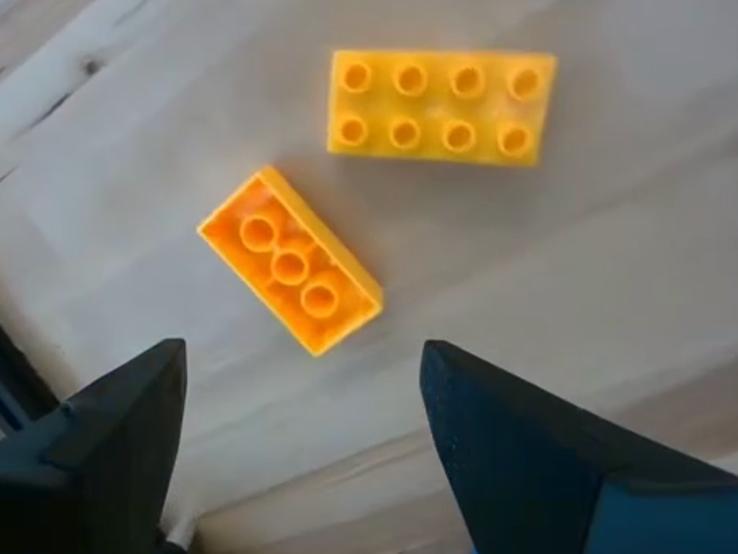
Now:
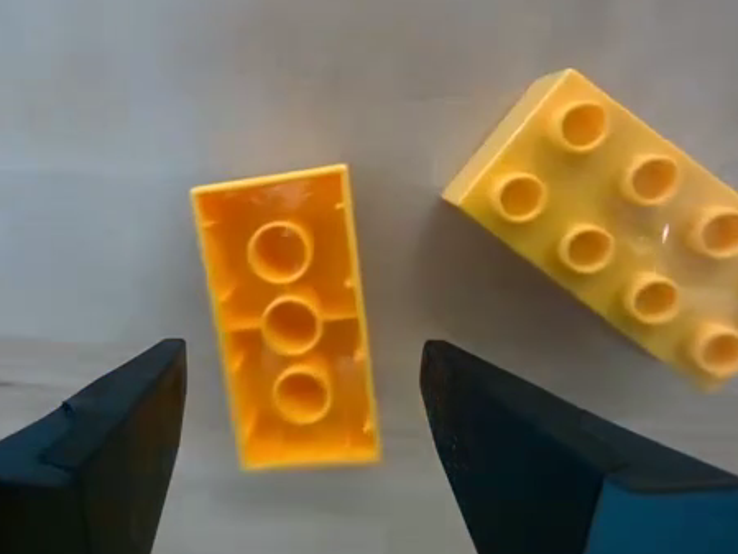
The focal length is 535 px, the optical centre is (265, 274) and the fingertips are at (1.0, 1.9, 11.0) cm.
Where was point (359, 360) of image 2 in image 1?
[335, 265]
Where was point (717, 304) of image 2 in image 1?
[494, 117]
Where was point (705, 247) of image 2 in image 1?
[464, 94]
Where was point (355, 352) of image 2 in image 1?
[330, 262]
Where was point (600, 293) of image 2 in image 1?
[432, 150]
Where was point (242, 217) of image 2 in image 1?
[231, 227]
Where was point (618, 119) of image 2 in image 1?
[372, 61]
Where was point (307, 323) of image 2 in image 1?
[297, 261]
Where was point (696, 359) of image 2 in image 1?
[506, 153]
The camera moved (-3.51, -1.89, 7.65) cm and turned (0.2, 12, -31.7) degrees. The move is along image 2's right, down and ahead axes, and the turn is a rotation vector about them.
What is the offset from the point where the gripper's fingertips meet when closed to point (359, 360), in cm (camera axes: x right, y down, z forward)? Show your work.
Same point in image 1: (335, 265)
Lens distortion: small
With the camera's turn undone = (335, 265) rotated by (-0.2, -12, 31.7) degrees = (222, 275)
Disparity in x = 222 − 359 = -137 px
Pixels from centre = 222 − 265 = -43 px
Depth = (focal length × move right − pixels from centre × move ahead) ÷ disparity = (535 × (-3.51) − (-43) × 7.65) ÷ (-137) = (-1877.85 − (-328.95)) ÷ (-137) = -1548.9 ÷ (-137) = 11.3 cm
Right of the camera = (x − centre x) × depth ÷ focal length = (359 − 265) × 11.3 ÷ 535 = 2.0 cm
Down from the camera = (y − centre y) × depth ÷ focal length = (360 − 274) × 11.3 ÷ 535 = 1.8 cm
Offset = (right, down, depth) − fingertips = (2.0, 1.8, 11.3) − (1.0, 1.9, 11.0) = (1.0, -0.1, 0.3) cm
Is that point where the fingertips would close? yes
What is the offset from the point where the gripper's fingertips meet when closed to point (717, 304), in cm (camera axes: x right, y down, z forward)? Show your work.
Same point in image 1: (494, 117)
Lens distortion: small
With the camera's turn undone = (494, 117) rotated by (-0.2, -12, 31.7) degrees = (418, 235)
Disparity in x = 418 − 717 = -299 px
Pixels from centre = 418 − 265 = 153 px
Depth = (focal length × move right − pixels from centre × move ahead) ÷ disparity = (535 × (-3.51) − 153 × 7.65) ÷ (-299) = (-1877.85 − 1170.45) ÷ (-299) = -3048.3 ÷ (-299) = 10.2 cm
Right of the camera ≈ 8.8 cm
Down from the camera ≈ 0.6 cm
Offset = (right, down, depth) − fingertips = (8.8, 0.6, 10.2) − (1.0, 1.9, 11.0) = (7.8, -1.3, -0.8) cm
Is that point where the fingertips would close? no
